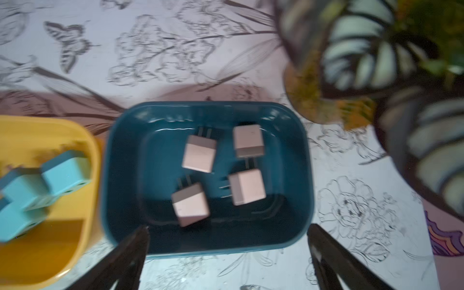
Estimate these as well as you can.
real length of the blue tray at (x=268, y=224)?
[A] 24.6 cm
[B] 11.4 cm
A
